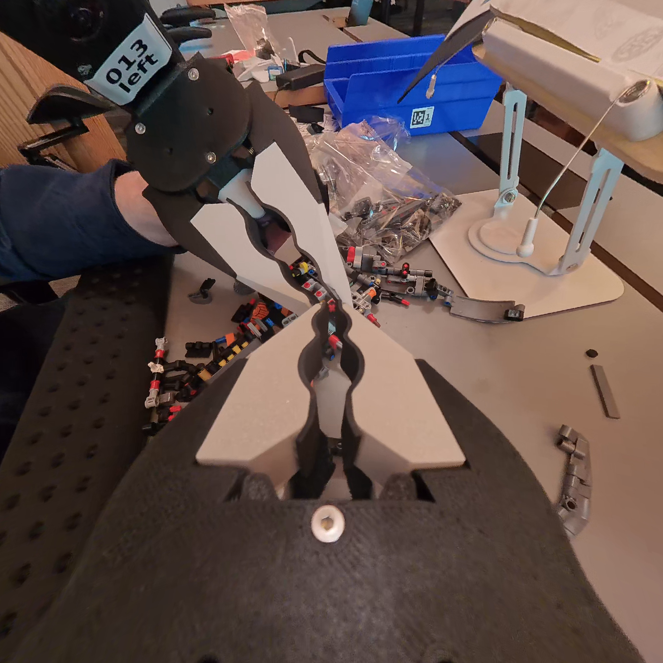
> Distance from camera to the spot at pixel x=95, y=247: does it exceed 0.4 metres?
no
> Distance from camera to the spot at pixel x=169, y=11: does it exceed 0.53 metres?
yes
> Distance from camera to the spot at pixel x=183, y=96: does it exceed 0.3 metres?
no
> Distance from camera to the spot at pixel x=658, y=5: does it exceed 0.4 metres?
no
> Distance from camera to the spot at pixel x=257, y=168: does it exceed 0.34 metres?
no
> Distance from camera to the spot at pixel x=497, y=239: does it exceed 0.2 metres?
yes
